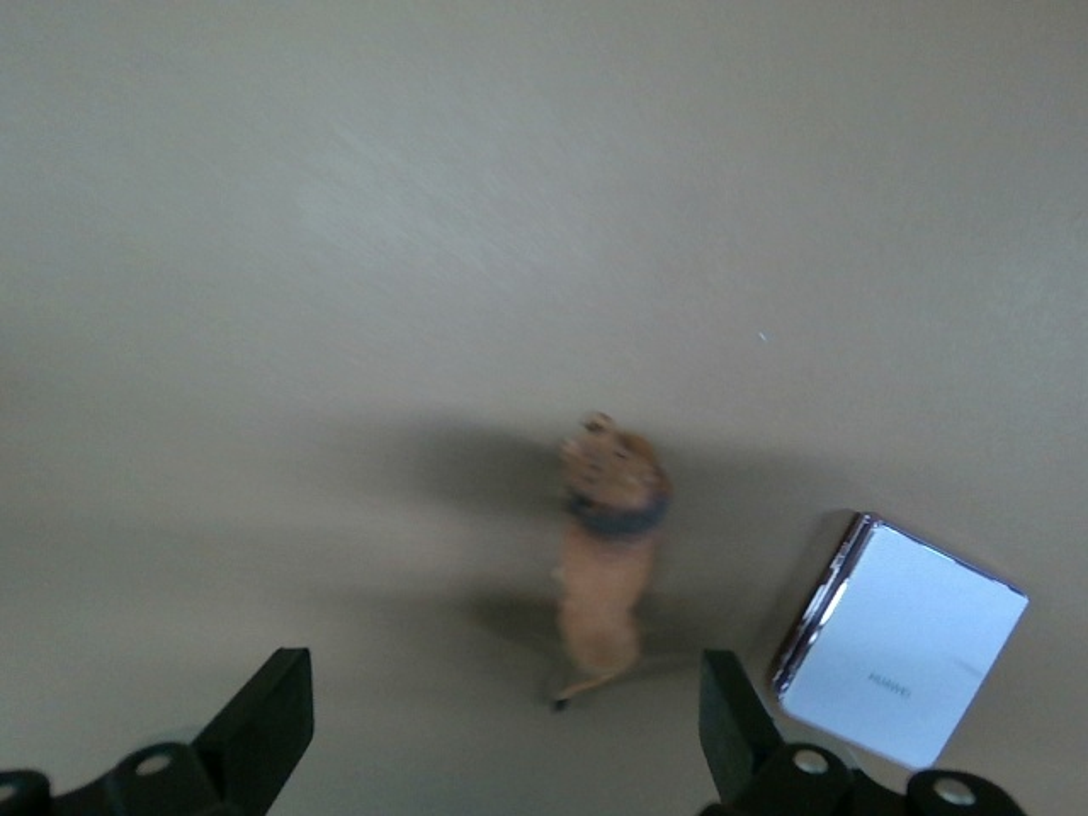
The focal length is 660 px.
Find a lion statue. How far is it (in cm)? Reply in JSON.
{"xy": [609, 555], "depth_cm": 20.4}
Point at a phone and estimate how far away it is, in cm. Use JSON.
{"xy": [898, 636], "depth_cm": 25.9}
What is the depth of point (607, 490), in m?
0.19
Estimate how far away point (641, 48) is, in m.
0.24
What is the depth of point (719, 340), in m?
0.25
